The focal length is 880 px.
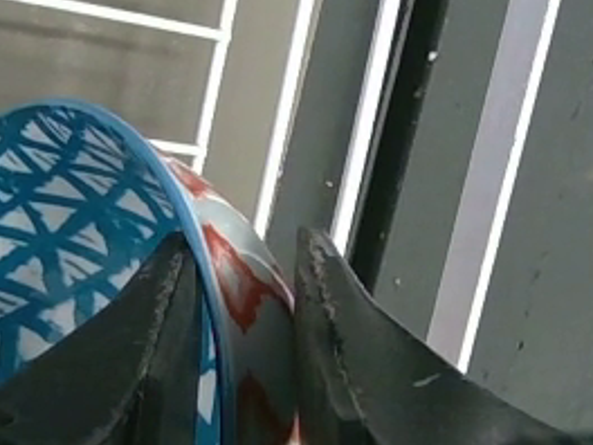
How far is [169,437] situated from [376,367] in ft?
0.078

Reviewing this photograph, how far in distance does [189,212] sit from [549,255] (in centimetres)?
20.4

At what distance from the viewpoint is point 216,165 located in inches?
9.80

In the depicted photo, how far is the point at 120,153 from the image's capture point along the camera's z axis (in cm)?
16.5

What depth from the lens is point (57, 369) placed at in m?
0.090

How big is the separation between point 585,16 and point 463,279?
9.5 cm

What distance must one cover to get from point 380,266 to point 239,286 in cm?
15.9

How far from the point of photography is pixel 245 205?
0.842 ft

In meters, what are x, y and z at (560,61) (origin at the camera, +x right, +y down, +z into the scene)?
(0.086, -0.053, 0.289)

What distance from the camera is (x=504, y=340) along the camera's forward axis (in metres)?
0.313

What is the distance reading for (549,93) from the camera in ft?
0.952

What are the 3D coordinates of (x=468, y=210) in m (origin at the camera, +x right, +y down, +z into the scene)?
(0.055, -0.004, 0.290)

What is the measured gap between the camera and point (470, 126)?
0.924 feet

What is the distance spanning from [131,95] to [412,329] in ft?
0.407

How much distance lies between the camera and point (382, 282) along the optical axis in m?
0.286

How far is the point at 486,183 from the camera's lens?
0.290m

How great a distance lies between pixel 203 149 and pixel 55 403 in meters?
0.169

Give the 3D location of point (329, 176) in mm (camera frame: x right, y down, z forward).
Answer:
(10, -14, 268)
